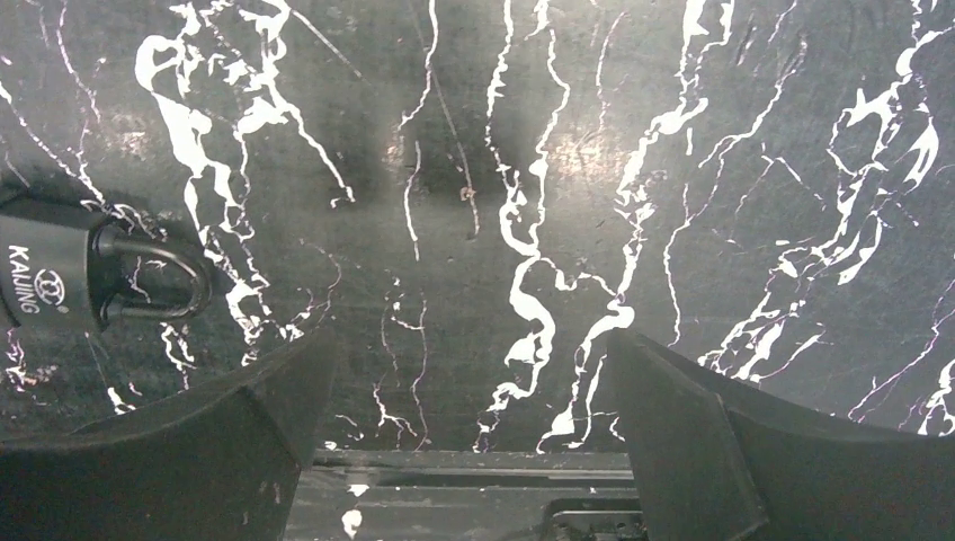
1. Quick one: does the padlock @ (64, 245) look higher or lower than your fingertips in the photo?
higher
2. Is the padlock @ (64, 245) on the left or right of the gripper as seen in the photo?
left
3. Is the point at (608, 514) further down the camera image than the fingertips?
yes
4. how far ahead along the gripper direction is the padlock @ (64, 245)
48 millimeters
